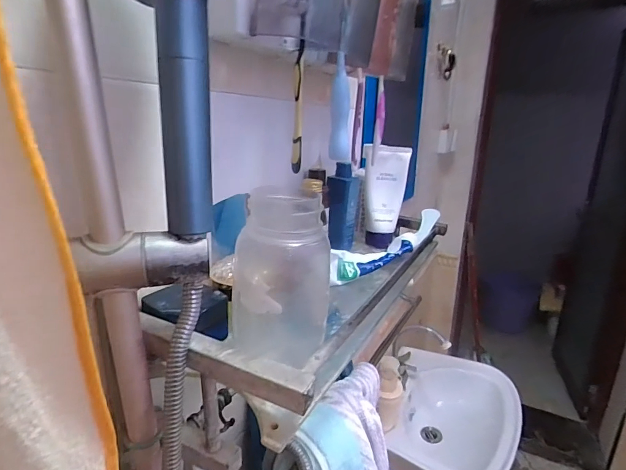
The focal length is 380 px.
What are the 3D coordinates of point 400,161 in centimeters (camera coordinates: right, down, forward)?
(14.4, -12.0, 61.6)

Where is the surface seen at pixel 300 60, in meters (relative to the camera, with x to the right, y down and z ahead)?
(-0.012, -0.163, 0.353)

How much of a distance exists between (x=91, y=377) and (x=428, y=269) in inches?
63.17

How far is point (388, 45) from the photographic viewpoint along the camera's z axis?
0.456 m

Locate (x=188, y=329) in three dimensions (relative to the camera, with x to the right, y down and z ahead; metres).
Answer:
(-0.093, 0.070, 0.282)

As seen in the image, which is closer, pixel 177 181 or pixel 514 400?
pixel 177 181

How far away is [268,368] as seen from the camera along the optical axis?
0.880 feet

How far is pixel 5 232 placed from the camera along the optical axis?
0.153 metres

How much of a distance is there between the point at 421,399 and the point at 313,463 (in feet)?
2.846

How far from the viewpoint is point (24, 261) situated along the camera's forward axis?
6.34 inches

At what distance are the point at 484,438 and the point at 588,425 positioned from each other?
1038 mm

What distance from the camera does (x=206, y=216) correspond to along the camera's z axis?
27.8cm

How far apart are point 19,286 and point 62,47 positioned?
5.54 inches

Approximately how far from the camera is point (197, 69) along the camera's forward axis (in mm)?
254

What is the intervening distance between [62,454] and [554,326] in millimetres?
2443

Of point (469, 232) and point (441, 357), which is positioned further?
point (469, 232)

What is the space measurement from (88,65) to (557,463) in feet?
6.807

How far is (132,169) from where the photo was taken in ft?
1.047

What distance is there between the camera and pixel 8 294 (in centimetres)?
15.4

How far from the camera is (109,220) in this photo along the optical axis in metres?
0.252

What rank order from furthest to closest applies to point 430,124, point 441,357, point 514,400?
1. point 430,124
2. point 441,357
3. point 514,400

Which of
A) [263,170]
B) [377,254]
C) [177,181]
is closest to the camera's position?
[177,181]
